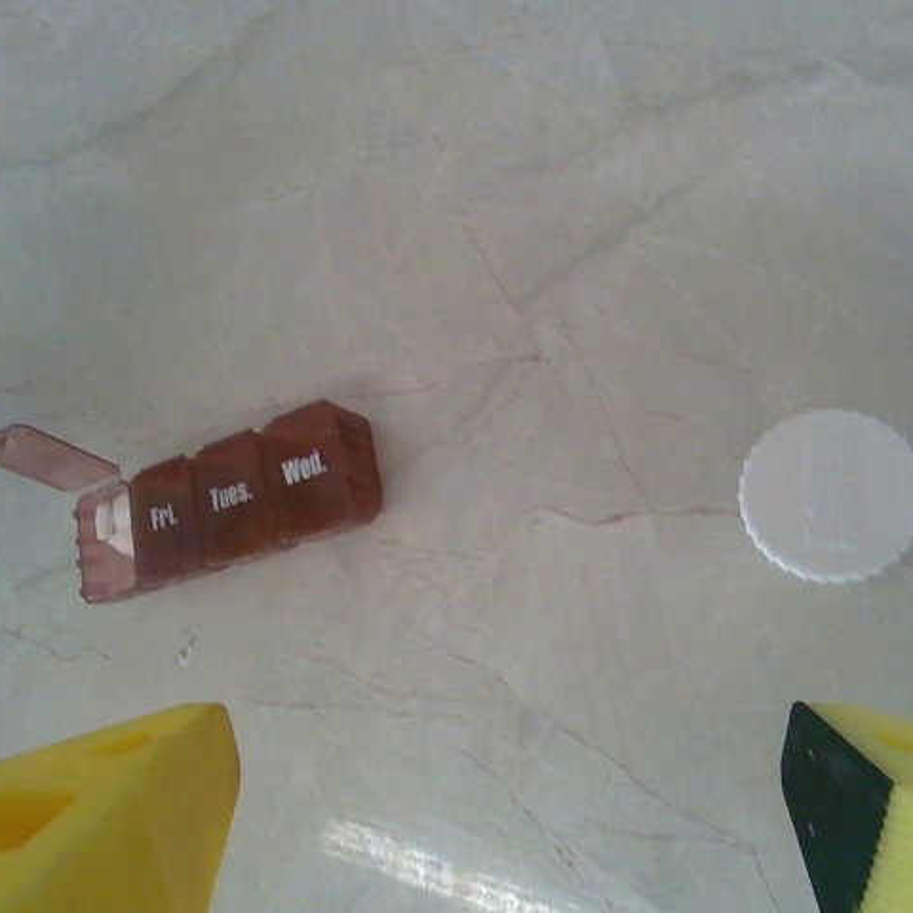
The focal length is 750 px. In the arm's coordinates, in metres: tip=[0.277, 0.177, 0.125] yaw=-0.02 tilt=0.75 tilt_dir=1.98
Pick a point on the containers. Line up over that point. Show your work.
Containers: at (233, 505)
Where the gripper would land: (668, 673)
Offset right in the picture: about -0.128 m
Offset up in the picture: about 0.050 m
Picture right, in the arm's axes = (cos(yaw), sin(yaw)) = (cos(-0.02), sin(-0.02)) = (1.000, -0.020)
Picture up, in the arm's axes = (-sin(yaw), cos(yaw)) = (0.020, 1.000)
Move = offset right * picture right + offset up * picture up = -0.128 * (1.000, -0.020) + 0.050 * (0.020, 1.000) = (-0.127, 0.053) m
New position = tip + move = (0.277, 0.177) + (-0.127, 0.053) = (0.150, 0.230) m
Distance to move = sqrt((-0.127)^2 + 0.053^2) = 0.138 m
Already lined up (within 0.02 m)? 0.138 >= 0.02, so no
